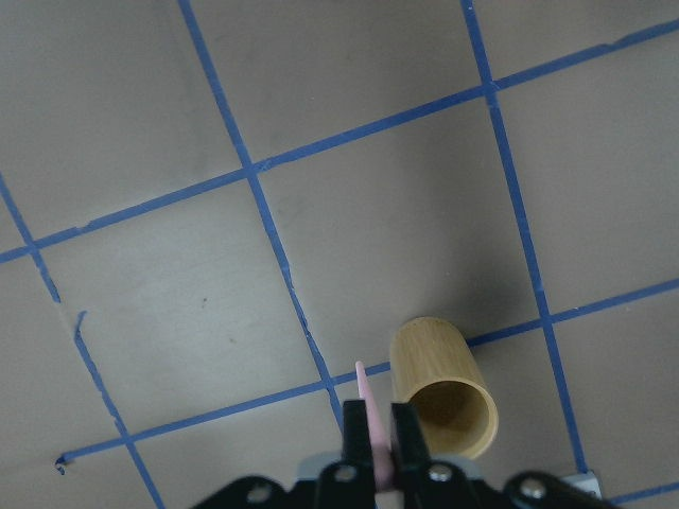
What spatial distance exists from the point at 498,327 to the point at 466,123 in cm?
21.0

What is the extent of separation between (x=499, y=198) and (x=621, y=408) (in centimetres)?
27.1

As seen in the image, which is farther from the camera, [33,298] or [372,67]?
[33,298]

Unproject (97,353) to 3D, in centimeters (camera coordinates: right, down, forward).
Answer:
(-27.3, 11.2, 53.8)

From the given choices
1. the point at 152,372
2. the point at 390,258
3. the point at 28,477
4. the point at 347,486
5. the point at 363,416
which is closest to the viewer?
the point at 347,486

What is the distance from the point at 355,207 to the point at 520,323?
209mm

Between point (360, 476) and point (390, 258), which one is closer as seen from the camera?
point (360, 476)

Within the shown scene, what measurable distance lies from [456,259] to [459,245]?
0.01 meters

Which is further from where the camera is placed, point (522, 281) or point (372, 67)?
point (522, 281)

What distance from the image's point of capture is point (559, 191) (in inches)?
18.52

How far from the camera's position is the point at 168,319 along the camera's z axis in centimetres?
52.4

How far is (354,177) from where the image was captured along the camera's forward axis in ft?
1.56

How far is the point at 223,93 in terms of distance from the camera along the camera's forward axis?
461mm

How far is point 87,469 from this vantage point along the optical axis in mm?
579

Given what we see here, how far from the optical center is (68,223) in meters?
0.50

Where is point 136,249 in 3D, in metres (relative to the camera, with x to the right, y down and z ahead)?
(-0.215, -0.002, 0.505)

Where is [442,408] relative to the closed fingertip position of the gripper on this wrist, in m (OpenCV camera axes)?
(0.082, 0.090, 0.307)

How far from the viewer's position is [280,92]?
0.46 metres

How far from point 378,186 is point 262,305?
6.83 inches

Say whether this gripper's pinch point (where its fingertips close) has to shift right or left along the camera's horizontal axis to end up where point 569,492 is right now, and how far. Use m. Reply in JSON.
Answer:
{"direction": "right", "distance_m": 0.037}

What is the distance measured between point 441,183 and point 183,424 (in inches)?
15.37

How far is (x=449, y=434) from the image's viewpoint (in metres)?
0.43

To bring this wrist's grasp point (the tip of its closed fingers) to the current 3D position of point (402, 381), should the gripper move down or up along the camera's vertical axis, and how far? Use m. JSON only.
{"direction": "down", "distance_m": 0.051}

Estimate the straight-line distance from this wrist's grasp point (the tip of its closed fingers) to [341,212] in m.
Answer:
0.34

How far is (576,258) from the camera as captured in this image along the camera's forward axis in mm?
486

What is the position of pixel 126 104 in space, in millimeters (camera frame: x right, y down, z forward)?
(-209, -140, 467)

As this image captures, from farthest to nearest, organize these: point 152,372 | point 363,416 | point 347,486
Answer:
point 152,372, point 363,416, point 347,486
